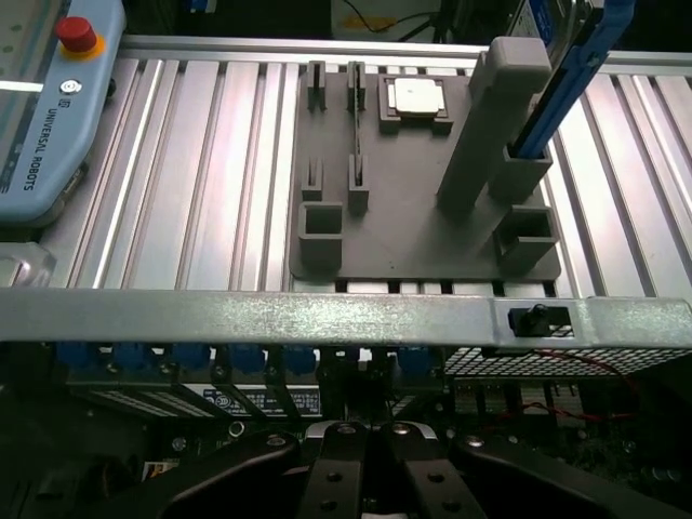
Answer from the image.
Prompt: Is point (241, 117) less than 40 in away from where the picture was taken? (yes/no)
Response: Yes

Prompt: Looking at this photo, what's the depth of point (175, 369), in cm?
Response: About 16.2 cm

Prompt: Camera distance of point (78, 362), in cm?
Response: About 15.4 cm

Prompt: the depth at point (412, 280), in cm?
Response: About 32.4 cm

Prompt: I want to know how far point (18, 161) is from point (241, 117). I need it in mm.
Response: About 180 mm

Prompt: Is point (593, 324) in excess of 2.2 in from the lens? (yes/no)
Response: Yes

